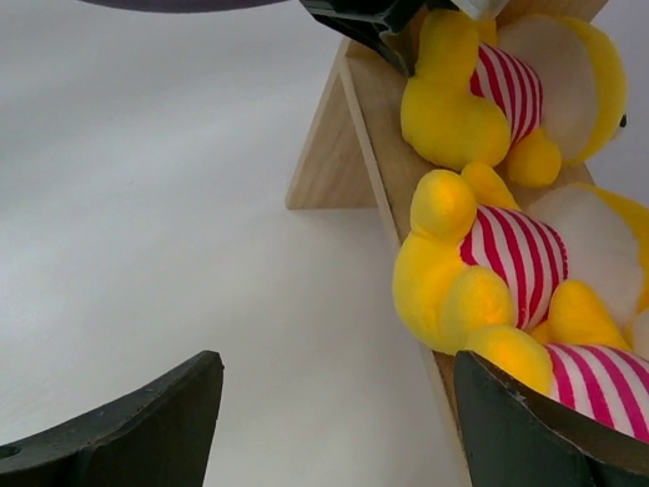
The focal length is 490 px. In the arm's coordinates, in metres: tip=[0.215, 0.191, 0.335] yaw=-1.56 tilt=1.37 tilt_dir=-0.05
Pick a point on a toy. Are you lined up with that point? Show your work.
Toy: at (528, 95)
Going straight down, the gripper lands at: (221, 483)
Offset right in the image ≈ 0.139 m
Offset up in the image ≈ 0.212 m
Image right, in the arm's axes = (cos(yaw), sin(yaw)) = (cos(-1.56), sin(-1.56)) = (0.011, -1.000)
Image up, in the arm's axes = (-sin(yaw), cos(yaw)) = (1.000, 0.011)
Move = offset right · image right + offset up · image up = 0.139 · (0.011, -1.000) + 0.212 · (1.000, 0.011) = (0.214, -0.137) m
Goal = tip + move = (0.215, 0.191) + (0.214, -0.137) = (0.429, 0.054) m
Distance to move = √(0.214² + (-0.137)²) = 0.254 m
Lined up (within 0.02 m)? 0.254 ≥ 0.02, so no
